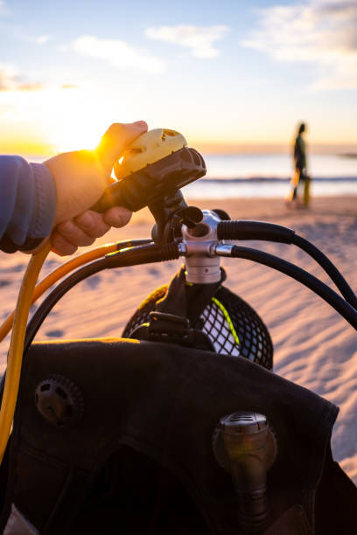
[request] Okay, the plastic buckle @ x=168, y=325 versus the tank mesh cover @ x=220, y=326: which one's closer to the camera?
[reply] The plastic buckle.
